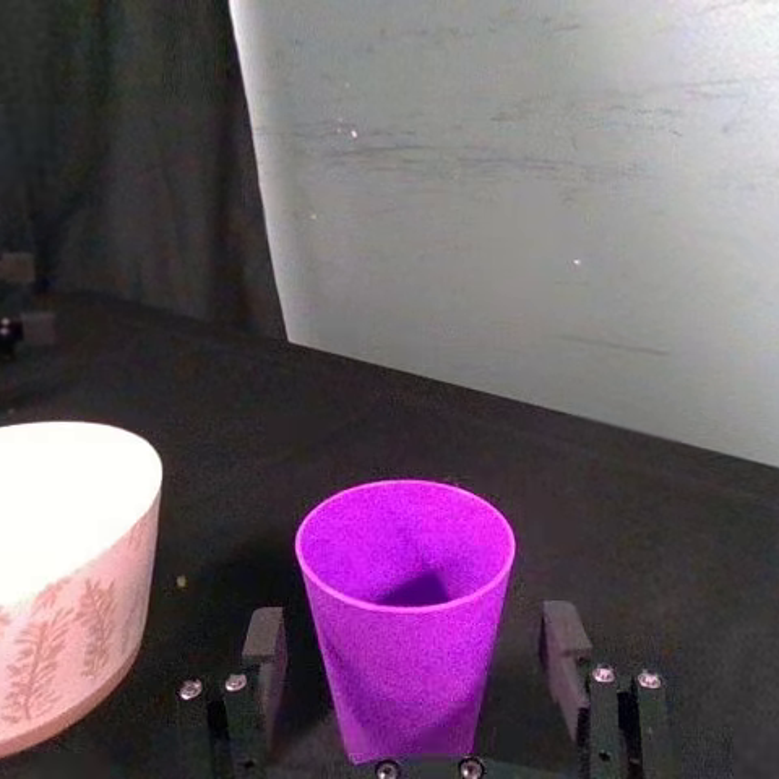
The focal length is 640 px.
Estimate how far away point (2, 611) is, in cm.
17.6
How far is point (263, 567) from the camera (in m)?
0.310
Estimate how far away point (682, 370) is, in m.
0.672
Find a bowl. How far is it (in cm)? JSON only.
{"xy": [4, 542], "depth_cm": 28.2}
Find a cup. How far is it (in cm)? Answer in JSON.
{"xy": [404, 560], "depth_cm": 22.5}
